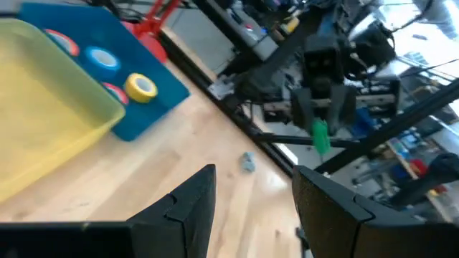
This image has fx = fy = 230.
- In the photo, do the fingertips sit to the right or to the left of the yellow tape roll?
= right
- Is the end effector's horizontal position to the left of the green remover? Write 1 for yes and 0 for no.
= 1
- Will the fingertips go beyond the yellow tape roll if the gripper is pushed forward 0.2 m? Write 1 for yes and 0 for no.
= 0
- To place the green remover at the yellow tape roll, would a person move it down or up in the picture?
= up
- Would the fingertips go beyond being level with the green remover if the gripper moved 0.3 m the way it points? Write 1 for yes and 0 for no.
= 1
